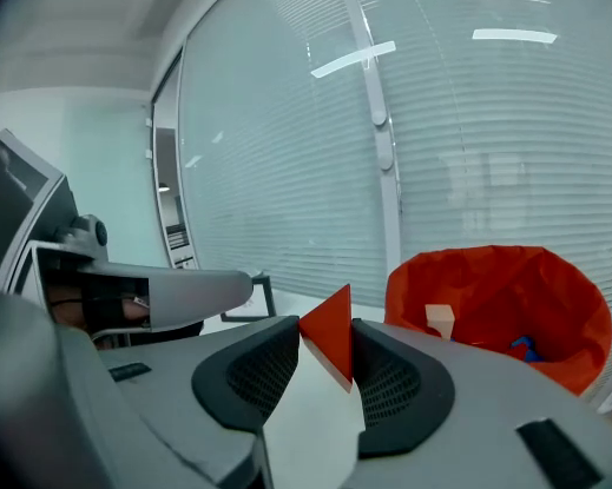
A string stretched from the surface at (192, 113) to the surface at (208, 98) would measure 16.1 centimetres.
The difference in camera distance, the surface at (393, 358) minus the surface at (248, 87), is -41.1 centimetres.
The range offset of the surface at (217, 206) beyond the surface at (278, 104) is 29.5 centimetres.
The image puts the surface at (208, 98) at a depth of 60.6 centimetres.
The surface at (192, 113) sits 69.7 centimetres from the camera.
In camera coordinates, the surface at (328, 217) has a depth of 44.9 centimetres.
